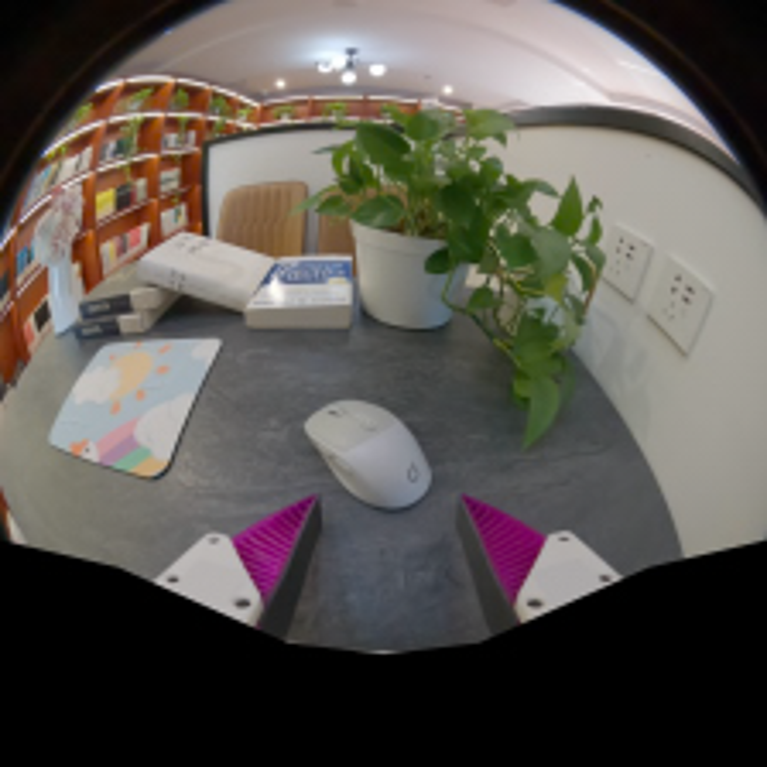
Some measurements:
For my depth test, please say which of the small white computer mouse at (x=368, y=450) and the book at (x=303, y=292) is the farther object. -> the book
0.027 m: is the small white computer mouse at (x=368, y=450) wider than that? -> yes
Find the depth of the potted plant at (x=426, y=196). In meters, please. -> 0.241 m
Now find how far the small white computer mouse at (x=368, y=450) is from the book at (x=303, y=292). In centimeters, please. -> 26.6 cm
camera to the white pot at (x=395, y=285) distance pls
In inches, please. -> 13.5 in
